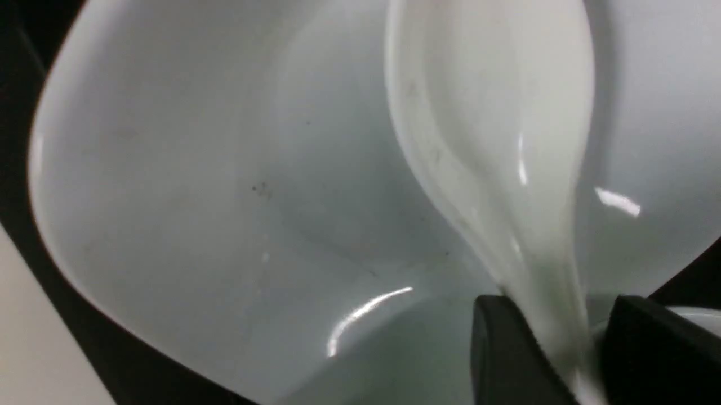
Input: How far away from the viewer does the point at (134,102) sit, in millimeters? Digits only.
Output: 116
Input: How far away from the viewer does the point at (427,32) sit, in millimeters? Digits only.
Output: 118
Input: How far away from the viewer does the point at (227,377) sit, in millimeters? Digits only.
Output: 137
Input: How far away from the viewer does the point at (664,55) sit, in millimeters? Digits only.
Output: 125
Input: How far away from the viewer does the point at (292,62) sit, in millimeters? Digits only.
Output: 121
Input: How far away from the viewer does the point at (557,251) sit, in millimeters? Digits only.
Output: 120
